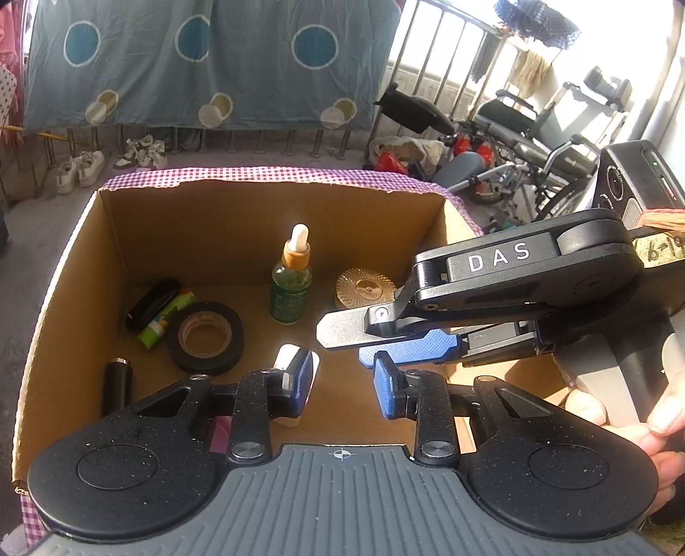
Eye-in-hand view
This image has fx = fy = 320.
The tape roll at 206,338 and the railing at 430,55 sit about 165 centimeters from each other.
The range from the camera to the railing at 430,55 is 127 centimeters.
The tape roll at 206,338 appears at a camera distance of 24 centimeters.
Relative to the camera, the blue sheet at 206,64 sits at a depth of 102 centimeters.
